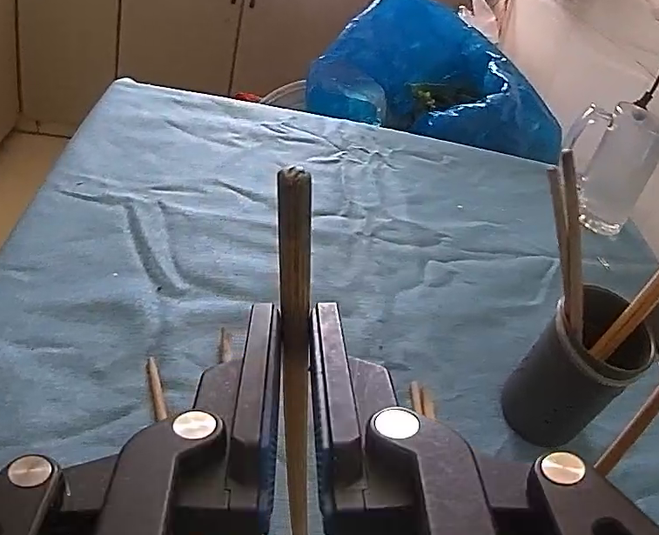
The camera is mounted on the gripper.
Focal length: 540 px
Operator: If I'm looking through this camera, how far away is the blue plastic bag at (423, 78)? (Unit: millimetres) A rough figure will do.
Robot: roughly 909 mm
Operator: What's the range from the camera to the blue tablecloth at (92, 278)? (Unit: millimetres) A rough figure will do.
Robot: roughly 381 mm
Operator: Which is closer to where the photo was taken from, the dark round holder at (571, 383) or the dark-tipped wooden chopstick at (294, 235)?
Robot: the dark-tipped wooden chopstick
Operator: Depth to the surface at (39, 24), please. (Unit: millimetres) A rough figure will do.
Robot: roughly 1358 mm
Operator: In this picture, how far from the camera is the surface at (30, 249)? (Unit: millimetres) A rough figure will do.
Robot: roughly 380 mm
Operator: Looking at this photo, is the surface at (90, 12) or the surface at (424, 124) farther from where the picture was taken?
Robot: the surface at (90, 12)
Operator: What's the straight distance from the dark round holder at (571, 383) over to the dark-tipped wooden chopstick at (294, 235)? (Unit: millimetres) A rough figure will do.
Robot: roughly 287 mm
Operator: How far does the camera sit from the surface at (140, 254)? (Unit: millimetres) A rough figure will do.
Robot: roughly 412 mm
